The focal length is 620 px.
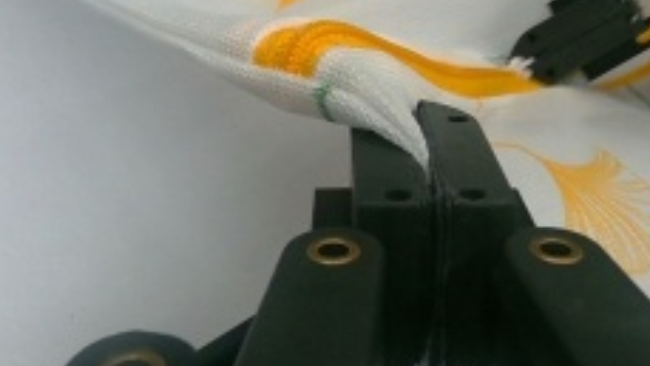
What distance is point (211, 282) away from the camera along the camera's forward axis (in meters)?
0.16

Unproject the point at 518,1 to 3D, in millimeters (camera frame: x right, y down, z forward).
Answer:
(61, -57, 189)

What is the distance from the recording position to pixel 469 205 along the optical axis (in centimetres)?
7.4

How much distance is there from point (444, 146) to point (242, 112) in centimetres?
10.8

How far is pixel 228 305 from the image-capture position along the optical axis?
153mm

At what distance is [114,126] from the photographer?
0.18m

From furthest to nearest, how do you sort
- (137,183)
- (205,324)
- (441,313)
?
(137,183) > (205,324) > (441,313)

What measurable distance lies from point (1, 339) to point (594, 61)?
0.17 metres

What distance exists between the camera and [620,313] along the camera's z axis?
60mm

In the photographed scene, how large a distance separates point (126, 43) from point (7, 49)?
34 mm

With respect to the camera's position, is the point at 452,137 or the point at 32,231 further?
the point at 32,231

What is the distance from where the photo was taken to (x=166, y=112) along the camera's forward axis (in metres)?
0.18

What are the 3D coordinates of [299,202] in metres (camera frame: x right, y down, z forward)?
(-0.007, 0.005, 0.171)

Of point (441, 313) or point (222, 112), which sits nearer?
point (441, 313)

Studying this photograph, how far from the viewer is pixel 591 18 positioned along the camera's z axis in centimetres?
17.3

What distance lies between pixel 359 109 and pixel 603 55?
11.3 centimetres

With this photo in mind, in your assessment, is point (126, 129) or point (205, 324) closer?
point (205, 324)

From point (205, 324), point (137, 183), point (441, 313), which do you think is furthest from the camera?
point (137, 183)

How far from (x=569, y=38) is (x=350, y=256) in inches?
5.37

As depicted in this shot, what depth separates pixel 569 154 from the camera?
6.54 inches

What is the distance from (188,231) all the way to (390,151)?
0.09m

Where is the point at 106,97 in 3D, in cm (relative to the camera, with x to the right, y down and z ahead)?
(-6.4, -2.5, 18.5)

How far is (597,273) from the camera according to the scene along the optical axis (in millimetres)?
67
